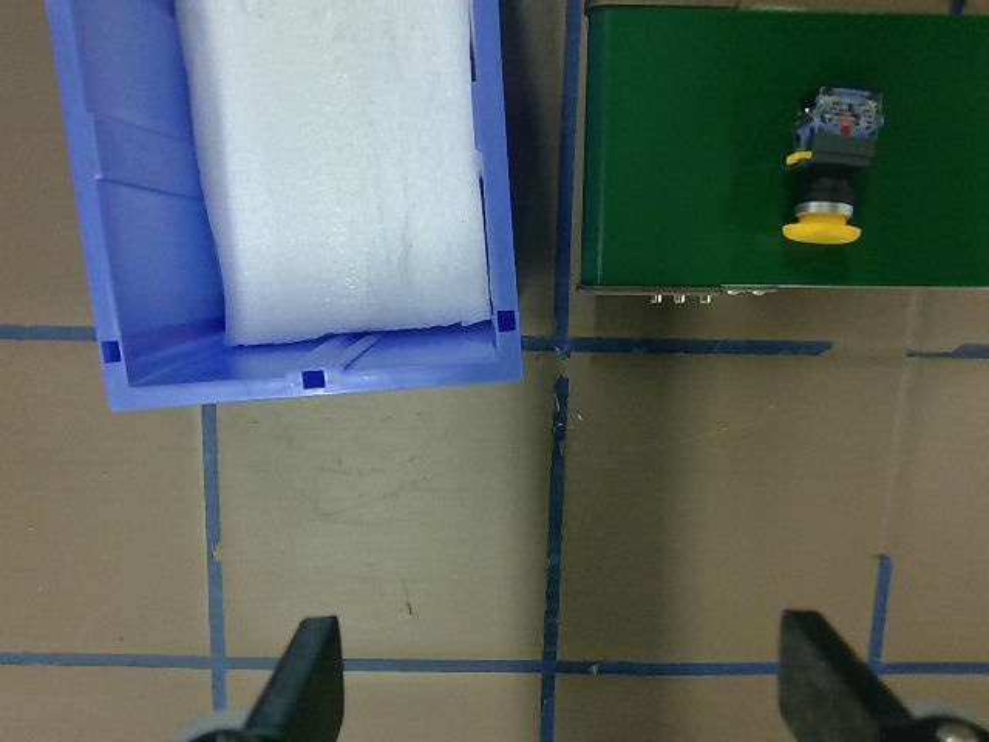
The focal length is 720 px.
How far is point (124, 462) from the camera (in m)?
0.500
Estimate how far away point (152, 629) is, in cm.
52.2
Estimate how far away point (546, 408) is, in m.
0.499
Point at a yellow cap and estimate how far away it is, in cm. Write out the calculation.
Position in the image: (819, 228)
Edges: (782, 228), (858, 228)
Apparent span = 858 - 782 = 76 px
Actual span ≈ 4.0 cm
Distance from the camera = focal length × actual span / apparent span = 720 × 4.0 / 76 = 37.9 cm
